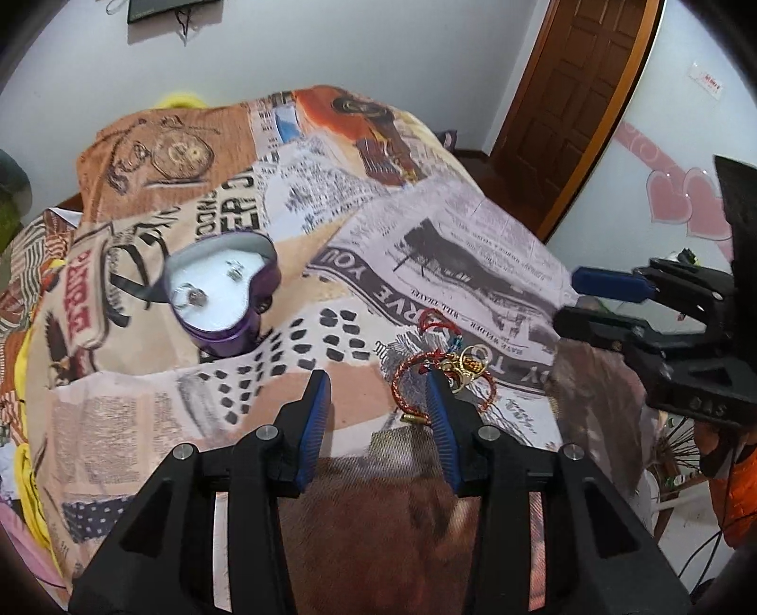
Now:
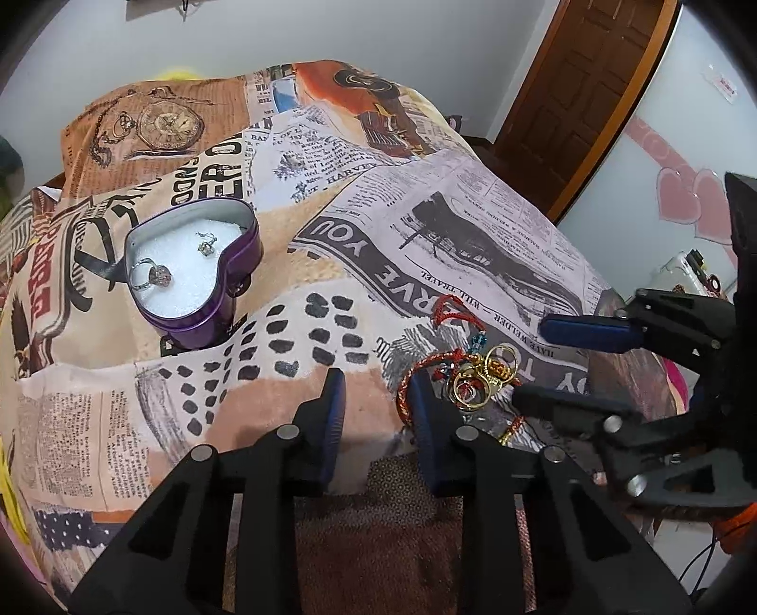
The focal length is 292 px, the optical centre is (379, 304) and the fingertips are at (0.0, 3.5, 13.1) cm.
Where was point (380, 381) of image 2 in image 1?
[379, 373]
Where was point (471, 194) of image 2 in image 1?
[458, 217]
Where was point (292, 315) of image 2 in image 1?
[309, 326]
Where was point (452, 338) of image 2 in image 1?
[433, 341]
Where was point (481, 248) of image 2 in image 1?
[463, 266]
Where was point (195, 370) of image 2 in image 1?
[229, 373]
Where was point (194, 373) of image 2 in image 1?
[229, 376]
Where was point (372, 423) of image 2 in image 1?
[373, 405]
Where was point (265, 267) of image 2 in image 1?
[284, 289]
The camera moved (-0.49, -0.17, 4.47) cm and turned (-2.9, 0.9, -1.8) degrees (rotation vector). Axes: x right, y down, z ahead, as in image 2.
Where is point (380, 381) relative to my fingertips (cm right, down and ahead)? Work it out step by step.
Same point in image 1: (379, 373)
Lens distortion: small
Corrected for the turn = (379, 373) rotated by (2.9, -0.9, 1.8) degrees = (373, 357)
Parallax in y = 357 - 381 = -24 px
Pixels from centre = 357 - 304 = 53 px
Depth = (focal length * move down - pixels from centre * move ahead) / parallax = (292 * (-0.17) - 53 * 4.47) / (-24) = (-49.64 - 236.91) / (-24) = -286.55 / (-24) = 11.9 cm
Right of the camera = (x - centre x) * depth / focal length = (380 - 379) * 11.9 / 292 = 0.0 cm
Down from the camera = (y - centre y) * depth / focal length = (381 - 304) * 11.9 / 292 = 3.1 cm
Offset = (right, down, depth) - fingertips = (0.0, 3.1, 11.9) - (0.0, 3.5, 13.1) = (0.0, -0.4, -1.2) cm
Is that point where the fingertips would close? yes
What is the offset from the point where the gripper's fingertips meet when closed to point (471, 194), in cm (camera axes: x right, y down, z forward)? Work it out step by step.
Same point in image 1: (458, 217)
Lens distortion: too large to triangulate
Estimated depth ≈ 29.4 cm
Right of the camera ≈ 10.2 cm
Down from the camera ≈ -12.2 cm
Offset = (right, down, depth) - fingertips = (10.2, -12.2, 29.4) - (0.0, 3.5, 13.1) = (10.2, -15.7, 16.3) cm
Is that point where the fingertips would close? no
